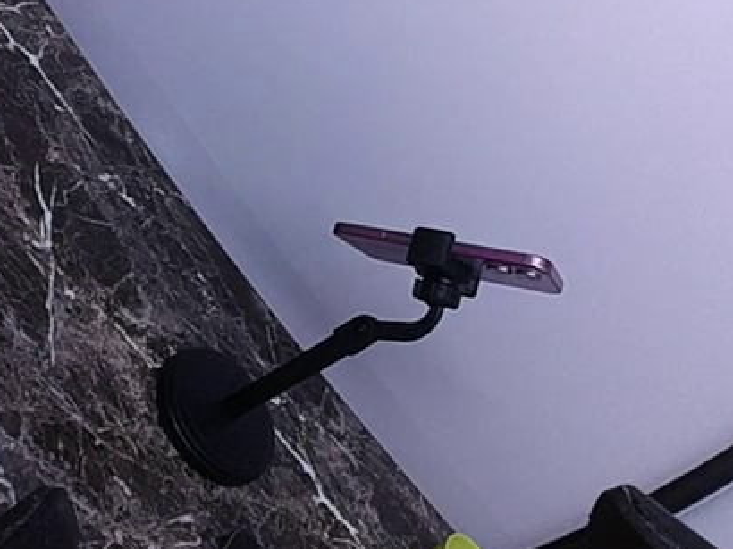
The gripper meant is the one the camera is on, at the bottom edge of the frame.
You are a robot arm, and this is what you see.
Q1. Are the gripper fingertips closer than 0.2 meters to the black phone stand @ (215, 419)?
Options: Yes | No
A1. No

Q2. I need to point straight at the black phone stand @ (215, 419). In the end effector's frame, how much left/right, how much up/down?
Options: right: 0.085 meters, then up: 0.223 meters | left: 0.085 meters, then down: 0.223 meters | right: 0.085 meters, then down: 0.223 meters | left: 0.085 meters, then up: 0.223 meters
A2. left: 0.085 meters, then down: 0.223 meters

